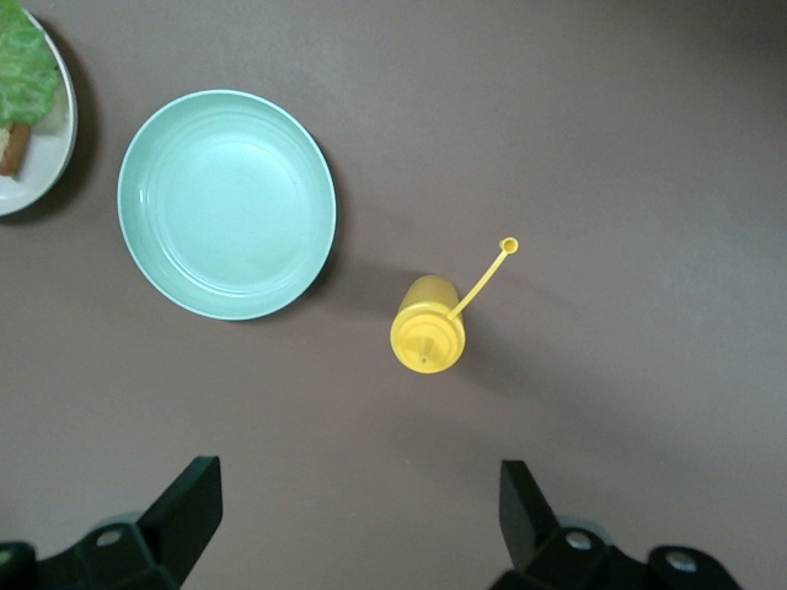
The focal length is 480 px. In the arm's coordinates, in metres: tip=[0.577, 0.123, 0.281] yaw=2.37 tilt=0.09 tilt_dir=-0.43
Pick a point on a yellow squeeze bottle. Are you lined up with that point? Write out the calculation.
Yellow squeeze bottle: pixel (427, 331)
Where the gripper would land: (395, 359)
Gap right in the image ≈ 0.020 m
Gap up in the image ≈ 0.020 m
Image right, in the arm's axes = (cos(yaw), sin(yaw)) = (cos(2.37), sin(2.37)) = (-0.717, 0.697)
Image up, in the arm's axes = (-sin(yaw), cos(yaw)) = (-0.697, -0.717)
Move = gap right × image right + gap up × image up = 0.020 × (-0.717, 0.697) + 0.020 × (-0.697, -0.717) = (-0.028, 0.000) m
Target = tip + move = (0.577, 0.123) + (-0.028, 0.000) = (0.549, 0.123) m
Distance to move = √((-0.028)² + 0.000²) = 0.028 m
Lined up (within 0.02 m)? 0.028 ≥ 0.02, so no
